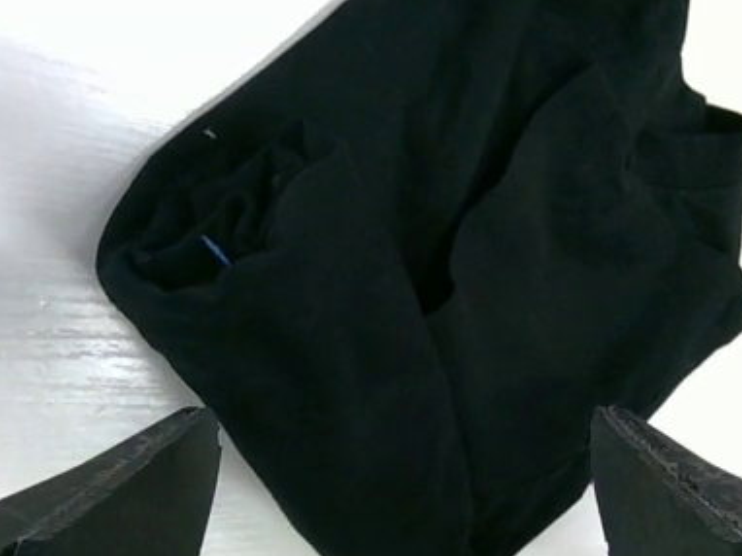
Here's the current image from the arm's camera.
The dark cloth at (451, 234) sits 6 inches from the gripper's fingertips.
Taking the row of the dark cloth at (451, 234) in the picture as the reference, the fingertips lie below it.
